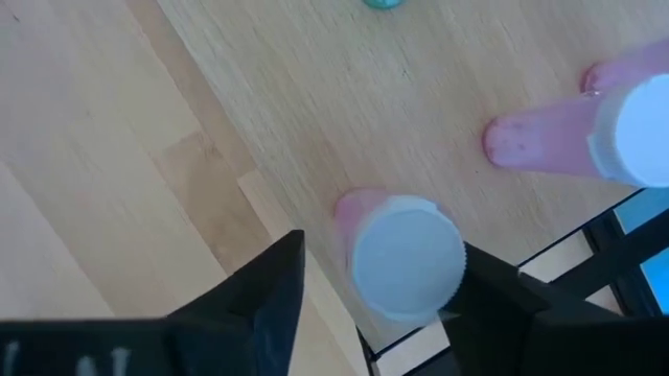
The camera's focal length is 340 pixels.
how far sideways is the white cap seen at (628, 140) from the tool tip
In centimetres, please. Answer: right: 5.3 centimeters
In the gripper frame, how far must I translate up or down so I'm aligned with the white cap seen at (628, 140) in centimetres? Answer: up: 3.9 centimeters
